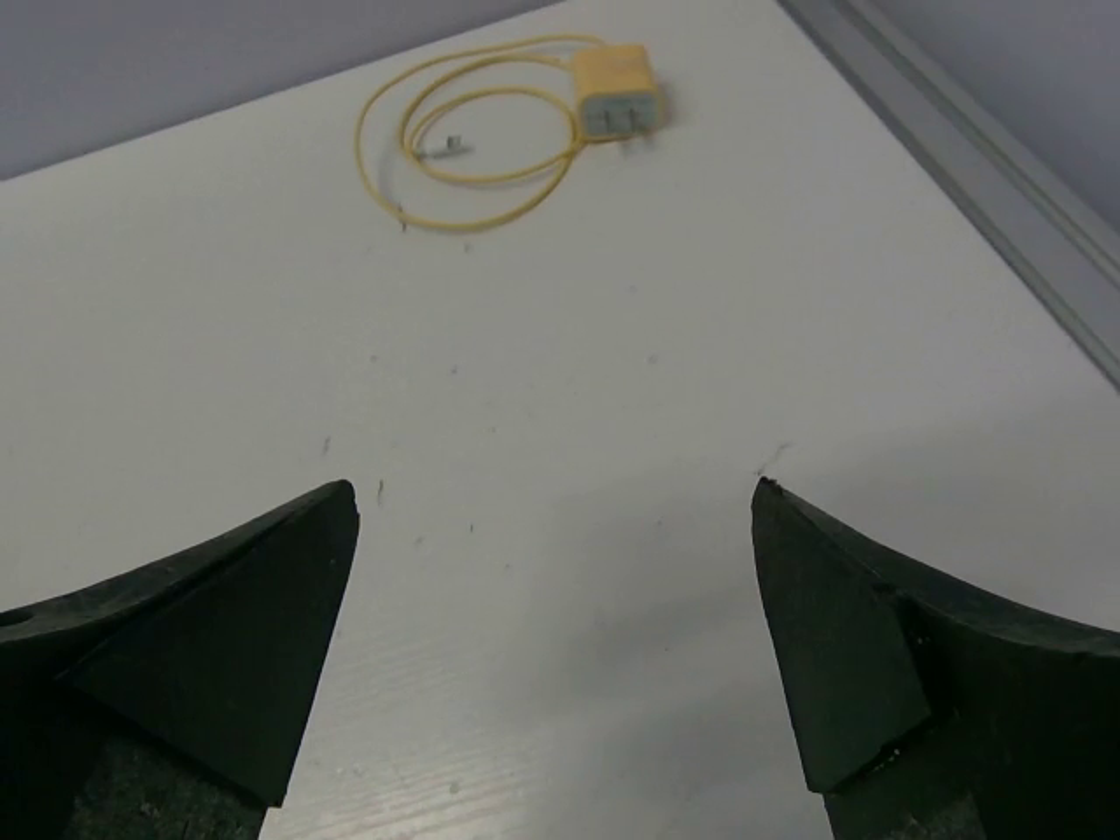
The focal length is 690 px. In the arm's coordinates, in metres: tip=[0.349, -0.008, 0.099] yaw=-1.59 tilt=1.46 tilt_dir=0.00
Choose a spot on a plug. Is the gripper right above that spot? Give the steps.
Plug: pixel (616, 93)
Spot straight below the gripper: (616, 626)
Offset right in the picture ≈ 0.011 m
Offset up in the picture ≈ 0.254 m
Picture right, in the arm's axes = (cos(yaw), sin(yaw)) = (cos(-1.59), sin(-1.59)) = (-0.019, -1.000)
Picture up, in the arm's axes = (-sin(yaw), cos(yaw)) = (1.000, -0.019)
Move = offset right × picture right + offset up × picture up = 0.011 × (-0.019, -1.000) + 0.254 × (1.000, -0.019) = (0.254, -0.016) m
Target = tip + move = (0.349, -0.008) + (0.254, -0.016) = (0.603, -0.024) m
Distance to move = √(0.254² + (-0.016)²) = 0.255 m
Lined up (within 0.02 m)? 0.255 ≥ 0.02, so no
